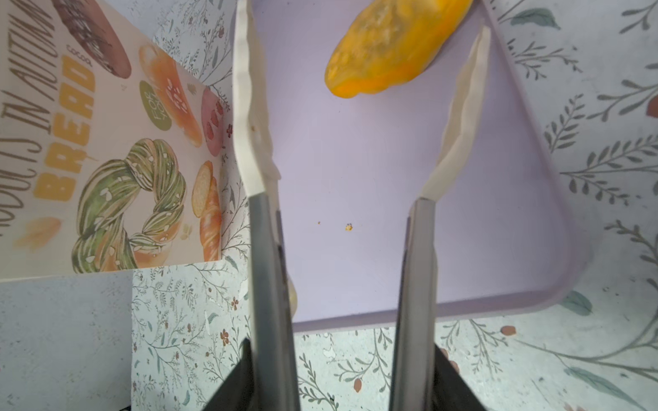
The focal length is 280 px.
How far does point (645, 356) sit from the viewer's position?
0.125 metres

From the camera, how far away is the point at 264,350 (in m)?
0.077

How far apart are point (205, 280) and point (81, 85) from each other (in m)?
0.282

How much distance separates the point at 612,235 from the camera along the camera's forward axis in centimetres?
13.4

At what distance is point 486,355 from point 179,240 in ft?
0.917

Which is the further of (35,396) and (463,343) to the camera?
(35,396)

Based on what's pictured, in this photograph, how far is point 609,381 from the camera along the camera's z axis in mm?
133

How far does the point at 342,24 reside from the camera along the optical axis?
10.14 inches

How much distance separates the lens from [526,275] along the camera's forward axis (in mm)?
156

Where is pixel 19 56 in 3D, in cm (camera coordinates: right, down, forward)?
(-15.4, -7.0, 14.8)

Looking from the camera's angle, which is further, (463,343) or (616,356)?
(463,343)

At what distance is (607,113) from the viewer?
137 millimetres

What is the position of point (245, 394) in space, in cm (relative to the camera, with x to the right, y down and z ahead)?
(-2.1, 4.5, 7.5)

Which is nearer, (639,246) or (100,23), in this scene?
(639,246)

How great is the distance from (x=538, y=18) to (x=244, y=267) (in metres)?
0.342

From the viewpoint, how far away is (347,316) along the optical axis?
236mm

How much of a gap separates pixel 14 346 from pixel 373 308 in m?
0.670
